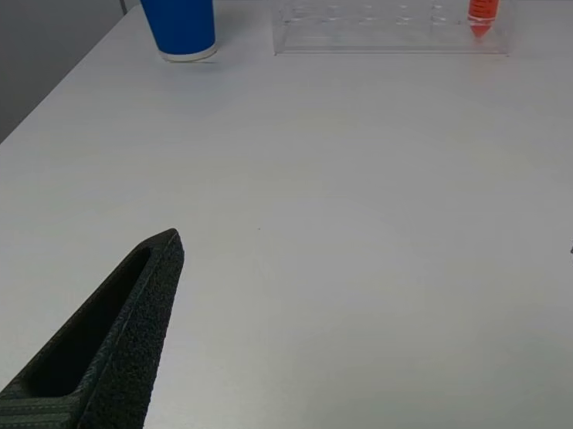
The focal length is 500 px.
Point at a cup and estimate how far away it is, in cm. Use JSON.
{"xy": [181, 18], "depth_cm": 47.5}
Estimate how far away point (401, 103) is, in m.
0.441
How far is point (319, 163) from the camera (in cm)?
37.1
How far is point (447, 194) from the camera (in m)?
0.344
